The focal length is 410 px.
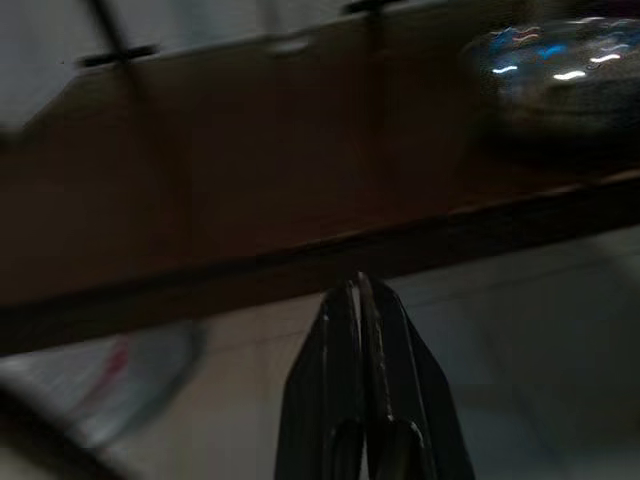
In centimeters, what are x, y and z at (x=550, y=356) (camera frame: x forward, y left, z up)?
(88.9, -48.9, -25.4)

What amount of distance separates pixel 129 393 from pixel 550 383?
2.841 feet

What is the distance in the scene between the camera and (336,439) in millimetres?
67

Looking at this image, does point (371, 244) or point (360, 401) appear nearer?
point (360, 401)

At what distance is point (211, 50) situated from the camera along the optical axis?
2.853 feet

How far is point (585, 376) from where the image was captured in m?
0.853

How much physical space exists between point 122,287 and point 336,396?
0.787 feet

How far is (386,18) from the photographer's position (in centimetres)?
83.0

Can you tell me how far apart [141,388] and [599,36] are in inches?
36.65

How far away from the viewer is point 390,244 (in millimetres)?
273

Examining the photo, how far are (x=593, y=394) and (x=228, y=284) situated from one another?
876 millimetres

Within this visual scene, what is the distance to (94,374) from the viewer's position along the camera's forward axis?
78.3 centimetres

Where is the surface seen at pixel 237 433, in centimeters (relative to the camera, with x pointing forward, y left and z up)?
(86.1, 18.2, -40.8)

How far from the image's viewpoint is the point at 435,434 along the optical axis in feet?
0.213

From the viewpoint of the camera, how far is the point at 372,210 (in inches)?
11.40

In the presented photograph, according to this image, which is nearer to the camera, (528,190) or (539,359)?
(528,190)

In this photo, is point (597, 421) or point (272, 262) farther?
point (597, 421)

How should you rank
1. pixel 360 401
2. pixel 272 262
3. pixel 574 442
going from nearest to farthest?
1. pixel 360 401
2. pixel 272 262
3. pixel 574 442

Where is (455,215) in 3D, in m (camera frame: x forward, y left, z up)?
(0.271, -0.086, 0.015)

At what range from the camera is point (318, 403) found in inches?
2.83

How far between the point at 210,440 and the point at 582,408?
0.758 m

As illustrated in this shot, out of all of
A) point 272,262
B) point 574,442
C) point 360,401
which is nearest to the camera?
point 360,401

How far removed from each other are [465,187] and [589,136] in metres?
0.096
